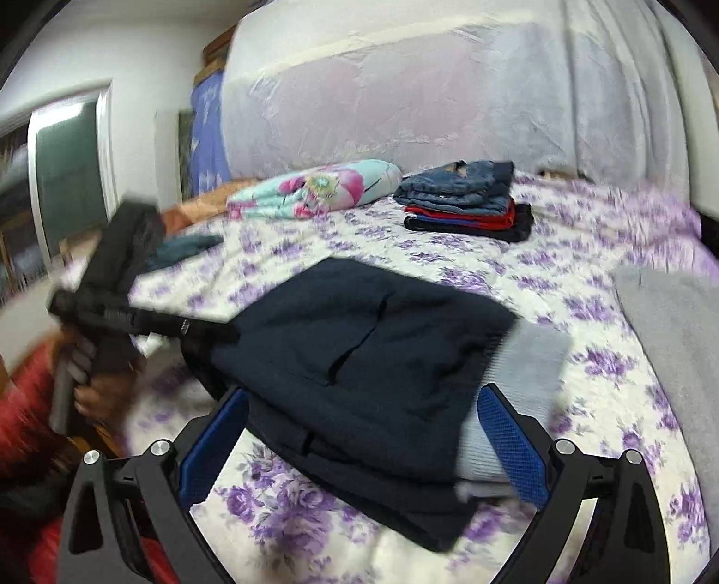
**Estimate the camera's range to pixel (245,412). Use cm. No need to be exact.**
10 centimetres or so.

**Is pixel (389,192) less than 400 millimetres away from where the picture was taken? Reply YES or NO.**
NO

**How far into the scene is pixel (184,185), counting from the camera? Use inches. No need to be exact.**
Roughly 62 inches from the viewpoint.

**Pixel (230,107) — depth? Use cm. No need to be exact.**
Somewhere near 106 centimetres.

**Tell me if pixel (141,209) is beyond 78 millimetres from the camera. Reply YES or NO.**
YES

